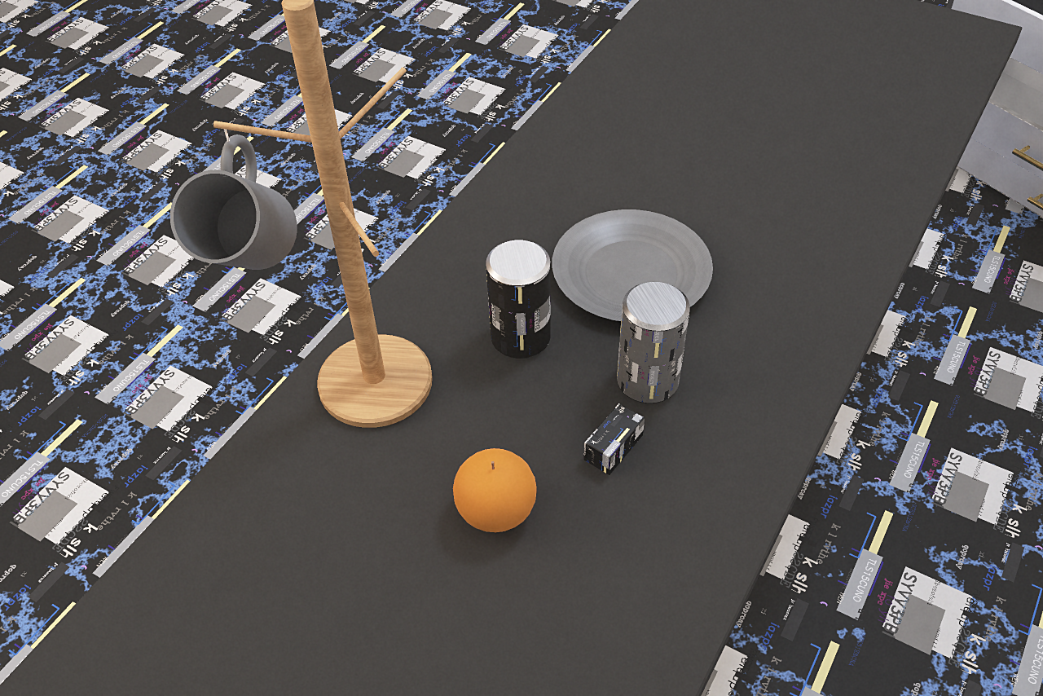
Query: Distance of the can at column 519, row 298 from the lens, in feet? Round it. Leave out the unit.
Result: 3
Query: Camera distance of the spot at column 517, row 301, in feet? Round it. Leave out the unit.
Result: 3
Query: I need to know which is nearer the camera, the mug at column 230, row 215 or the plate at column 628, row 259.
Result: mug
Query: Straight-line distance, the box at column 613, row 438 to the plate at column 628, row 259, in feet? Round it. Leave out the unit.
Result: 1
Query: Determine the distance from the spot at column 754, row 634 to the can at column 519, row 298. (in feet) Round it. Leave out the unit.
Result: 3
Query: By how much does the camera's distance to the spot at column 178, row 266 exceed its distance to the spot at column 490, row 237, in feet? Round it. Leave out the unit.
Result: 3
